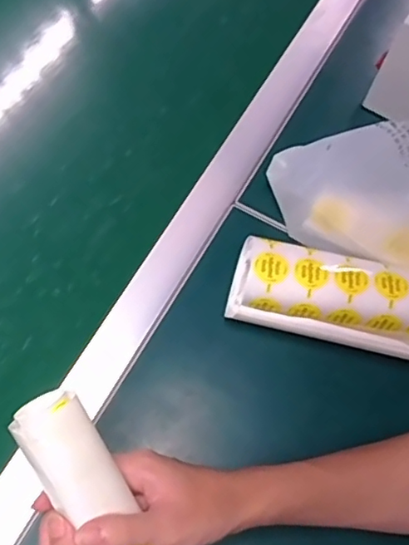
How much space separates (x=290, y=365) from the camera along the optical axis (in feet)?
1.589

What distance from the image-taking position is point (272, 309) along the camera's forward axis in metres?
0.464

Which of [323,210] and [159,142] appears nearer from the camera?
[323,210]

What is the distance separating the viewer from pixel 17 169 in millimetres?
543

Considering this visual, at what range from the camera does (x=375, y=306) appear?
1.492 ft

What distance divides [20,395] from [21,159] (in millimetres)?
231

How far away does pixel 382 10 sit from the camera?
0.684m

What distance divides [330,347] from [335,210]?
120 millimetres

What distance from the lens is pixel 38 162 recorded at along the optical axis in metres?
0.546

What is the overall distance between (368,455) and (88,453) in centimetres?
19.6

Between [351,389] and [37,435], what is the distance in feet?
0.884

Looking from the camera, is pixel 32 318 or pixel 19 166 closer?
pixel 32 318

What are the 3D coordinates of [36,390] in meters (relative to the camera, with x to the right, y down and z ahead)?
(-0.143, 0.100, 0.465)

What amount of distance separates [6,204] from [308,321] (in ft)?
0.994

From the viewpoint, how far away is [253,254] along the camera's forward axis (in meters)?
0.464

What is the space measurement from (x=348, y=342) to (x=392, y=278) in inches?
2.45

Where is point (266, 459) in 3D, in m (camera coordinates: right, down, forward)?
(0.051, 0.154, 0.458)

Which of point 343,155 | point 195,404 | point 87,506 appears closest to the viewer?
point 87,506

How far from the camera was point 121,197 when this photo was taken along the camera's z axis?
0.552 m

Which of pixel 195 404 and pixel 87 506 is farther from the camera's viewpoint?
pixel 195 404

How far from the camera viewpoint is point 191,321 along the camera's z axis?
1.583ft

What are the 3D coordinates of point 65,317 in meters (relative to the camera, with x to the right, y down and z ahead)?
(-0.124, 0.040, 0.491)

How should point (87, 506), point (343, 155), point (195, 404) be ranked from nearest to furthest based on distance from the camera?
1. point (87, 506)
2. point (195, 404)
3. point (343, 155)
